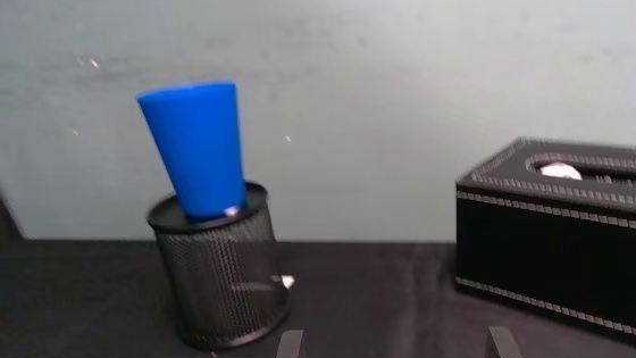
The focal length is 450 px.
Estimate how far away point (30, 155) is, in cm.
84.2
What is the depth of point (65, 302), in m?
0.397
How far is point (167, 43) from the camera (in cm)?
69.4
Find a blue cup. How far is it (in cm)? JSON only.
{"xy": [190, 118], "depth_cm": 27.0}
